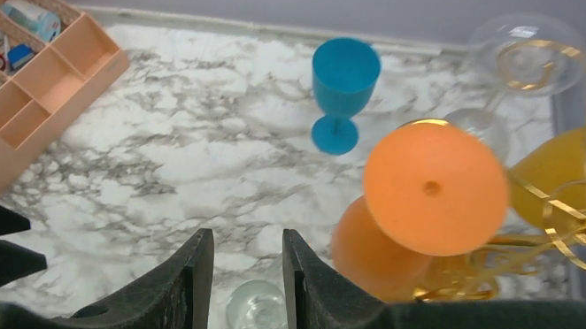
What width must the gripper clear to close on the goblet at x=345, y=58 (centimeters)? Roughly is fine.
~7 cm

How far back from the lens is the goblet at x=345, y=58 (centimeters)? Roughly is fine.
~49 cm

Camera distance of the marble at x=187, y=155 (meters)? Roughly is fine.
~0.62 m

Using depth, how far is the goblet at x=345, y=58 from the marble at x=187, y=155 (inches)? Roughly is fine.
~11 in

